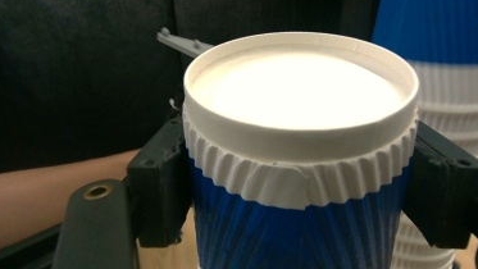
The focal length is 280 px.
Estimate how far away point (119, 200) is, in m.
0.062
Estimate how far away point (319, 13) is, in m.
1.359
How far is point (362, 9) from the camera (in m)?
1.437
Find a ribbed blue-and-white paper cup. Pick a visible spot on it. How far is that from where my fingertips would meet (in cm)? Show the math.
Where the fingertips would meet: at (289, 131), depth ≈ 11.2 cm
Ribbed blue-and-white paper cup: at (300, 104), depth ≈ 6.6 cm
Forward = object depth − fingertip depth = 6.6 − 11.2 = -4.6 cm
Right of the fingertips ≈ -0.1 cm
Down from the fingertips ≈ -0.9 cm
Distance = √(forward² + right² + down²) = √((-4.6)² + (-0.1)² + (-0.9)²) = 4.7 cm
